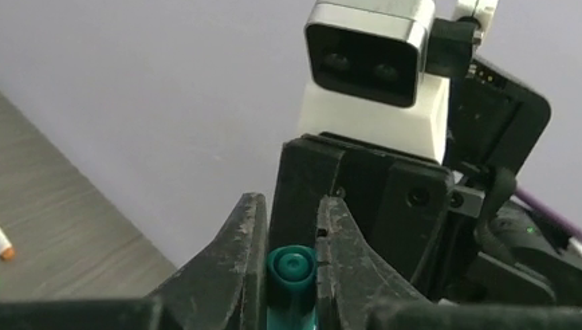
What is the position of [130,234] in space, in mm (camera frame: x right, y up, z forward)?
(-197, -85, 720)

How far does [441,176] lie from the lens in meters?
0.208

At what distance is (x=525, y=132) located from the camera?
0.283m

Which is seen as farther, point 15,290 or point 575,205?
point 575,205

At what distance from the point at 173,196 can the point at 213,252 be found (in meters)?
0.651

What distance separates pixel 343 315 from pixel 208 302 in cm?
2.0

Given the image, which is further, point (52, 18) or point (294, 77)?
point (52, 18)

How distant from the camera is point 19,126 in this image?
0.720 metres

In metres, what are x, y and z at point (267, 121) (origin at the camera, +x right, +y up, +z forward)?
(-0.028, 0.053, 0.700)

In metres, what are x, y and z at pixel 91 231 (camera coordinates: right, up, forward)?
(-0.228, -0.076, 0.671)

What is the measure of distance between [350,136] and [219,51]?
50.2 centimetres

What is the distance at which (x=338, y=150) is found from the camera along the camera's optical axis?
21.4cm

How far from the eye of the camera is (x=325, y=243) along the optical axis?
110 mm

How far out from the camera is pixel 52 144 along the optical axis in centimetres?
75.7

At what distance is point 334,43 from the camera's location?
20.4 cm

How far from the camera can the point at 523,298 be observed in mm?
235

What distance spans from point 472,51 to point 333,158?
6.2 cm

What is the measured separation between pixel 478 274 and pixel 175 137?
0.554 m

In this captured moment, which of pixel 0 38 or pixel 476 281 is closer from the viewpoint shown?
pixel 476 281

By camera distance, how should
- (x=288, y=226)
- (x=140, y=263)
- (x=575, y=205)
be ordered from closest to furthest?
(x=288, y=226), (x=575, y=205), (x=140, y=263)

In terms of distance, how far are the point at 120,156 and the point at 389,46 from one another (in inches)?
24.11

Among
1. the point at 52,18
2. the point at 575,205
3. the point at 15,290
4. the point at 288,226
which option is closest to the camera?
the point at 288,226

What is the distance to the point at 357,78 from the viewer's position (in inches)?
8.43
